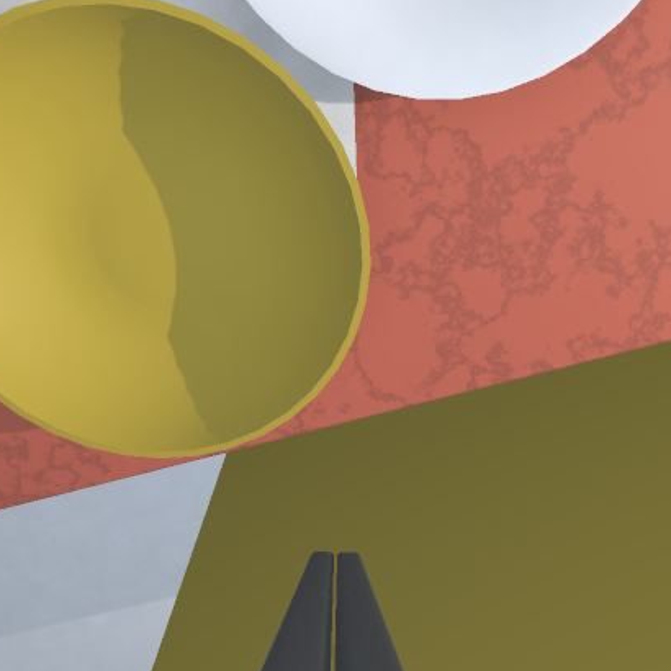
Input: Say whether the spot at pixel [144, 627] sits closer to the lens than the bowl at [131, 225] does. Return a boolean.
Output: False
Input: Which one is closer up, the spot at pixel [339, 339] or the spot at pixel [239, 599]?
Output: The spot at pixel [339, 339] is nearer.
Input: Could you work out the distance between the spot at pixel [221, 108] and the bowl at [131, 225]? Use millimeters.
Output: approx 62 mm
